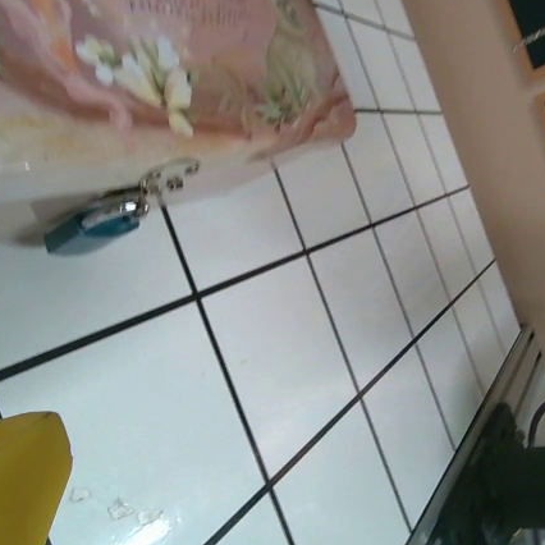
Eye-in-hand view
Prompt: how much do we translate the arm in the plane normal to the approach direction to target the pink picture tin at (96,58)
Report lengths in inches.
Response: 2 in left; 2 in up

Prompt: Determine the lateral and vertical displacement of the end effector required to align it with the tiny blue padlock at (92,228) in the end effector's frame. Report lengths in inches.
Response: 3 in left; 0 in up

Prompt: How far away does the tiny blue padlock at (92,228) sit from the point where this was shot in inches?
Response: about 7 in

